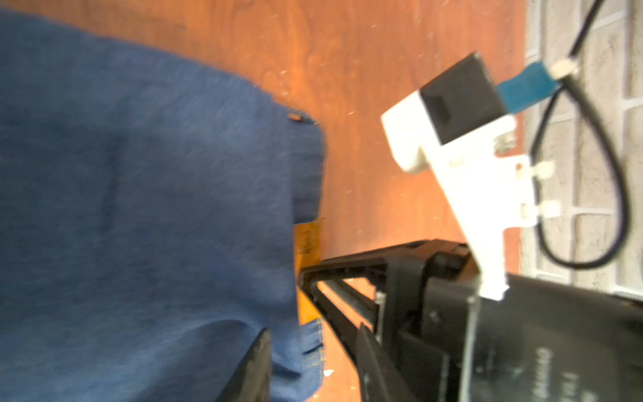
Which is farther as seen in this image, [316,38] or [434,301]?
[316,38]

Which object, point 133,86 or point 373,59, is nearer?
point 133,86

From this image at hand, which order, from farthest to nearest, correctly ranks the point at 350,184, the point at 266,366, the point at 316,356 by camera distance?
the point at 350,184 > the point at 316,356 > the point at 266,366

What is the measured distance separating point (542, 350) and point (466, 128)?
0.081 metres

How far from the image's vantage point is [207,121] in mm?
128

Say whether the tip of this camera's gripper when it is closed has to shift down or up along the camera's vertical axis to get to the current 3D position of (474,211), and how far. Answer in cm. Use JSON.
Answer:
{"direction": "up", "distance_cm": 4.9}

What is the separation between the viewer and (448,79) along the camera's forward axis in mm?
106

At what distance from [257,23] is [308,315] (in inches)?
7.66

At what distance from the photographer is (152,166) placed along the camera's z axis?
111 mm

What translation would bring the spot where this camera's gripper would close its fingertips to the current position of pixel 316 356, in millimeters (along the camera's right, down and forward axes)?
(1, 54, 76)

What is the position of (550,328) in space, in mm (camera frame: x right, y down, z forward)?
(77, 37, 74)

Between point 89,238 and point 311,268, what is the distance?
0.360ft

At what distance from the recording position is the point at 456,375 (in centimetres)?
7.2

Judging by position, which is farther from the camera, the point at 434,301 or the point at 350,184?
the point at 350,184

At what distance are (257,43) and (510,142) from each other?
159 millimetres

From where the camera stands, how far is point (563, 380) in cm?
7.0

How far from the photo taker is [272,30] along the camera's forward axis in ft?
0.525

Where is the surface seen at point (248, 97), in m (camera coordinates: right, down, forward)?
(-0.045, -0.067, 0.147)

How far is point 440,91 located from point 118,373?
19.5 cm

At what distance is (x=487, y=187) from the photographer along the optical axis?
0.298ft

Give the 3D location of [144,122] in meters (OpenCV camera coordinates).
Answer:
(-0.085, -0.039, 0.110)

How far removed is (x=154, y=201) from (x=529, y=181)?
0.567 ft

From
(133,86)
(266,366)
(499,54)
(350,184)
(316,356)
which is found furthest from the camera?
(499,54)

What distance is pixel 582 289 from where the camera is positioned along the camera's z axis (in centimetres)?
7.9

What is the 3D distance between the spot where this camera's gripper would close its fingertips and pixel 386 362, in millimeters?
33

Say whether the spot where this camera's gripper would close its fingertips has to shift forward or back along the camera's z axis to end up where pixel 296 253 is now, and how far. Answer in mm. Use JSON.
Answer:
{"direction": "forward", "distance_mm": 64}

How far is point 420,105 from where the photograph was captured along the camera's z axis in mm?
110
